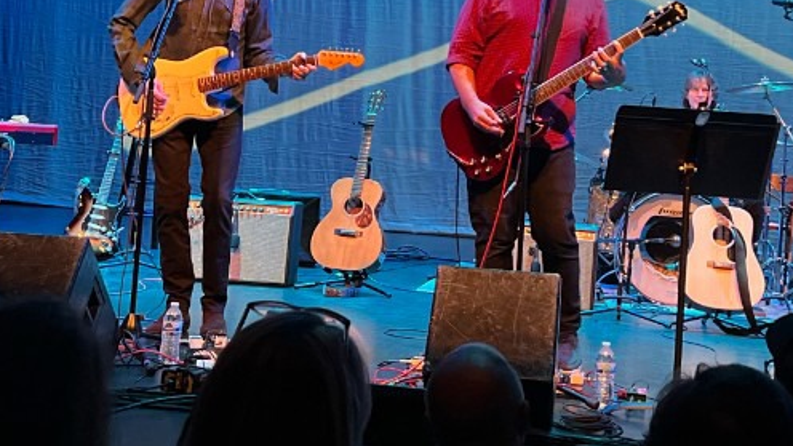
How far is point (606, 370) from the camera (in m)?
6.27
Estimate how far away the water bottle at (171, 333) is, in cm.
671.7
